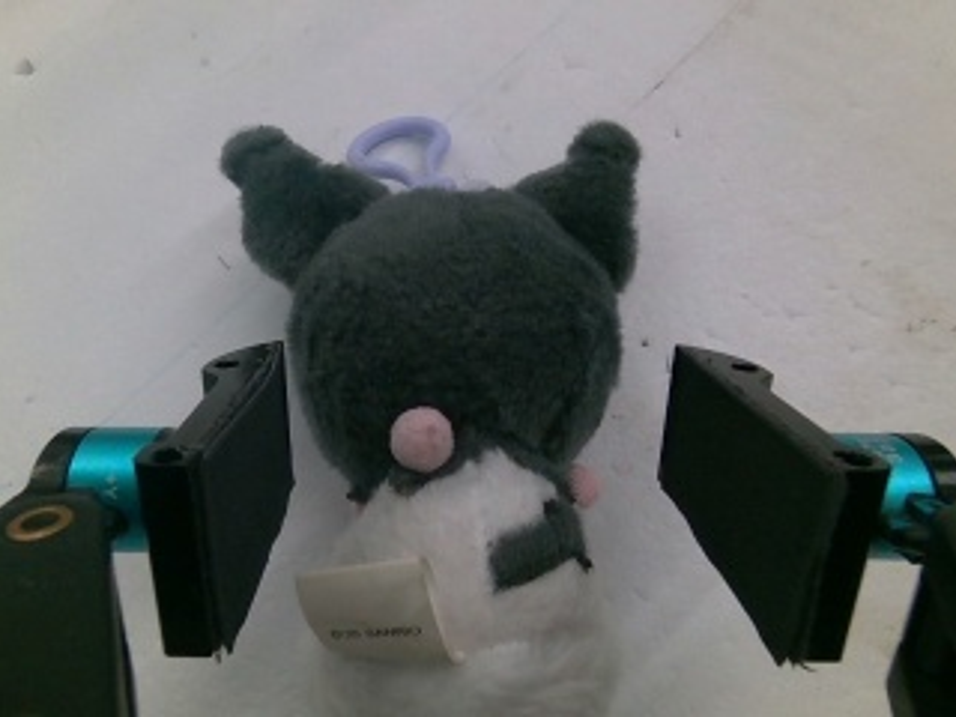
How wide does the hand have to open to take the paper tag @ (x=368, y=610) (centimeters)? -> 1.7 centimeters
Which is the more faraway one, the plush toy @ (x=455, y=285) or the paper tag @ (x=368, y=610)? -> the plush toy
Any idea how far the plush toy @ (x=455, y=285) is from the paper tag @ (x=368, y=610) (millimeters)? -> 52 millimeters
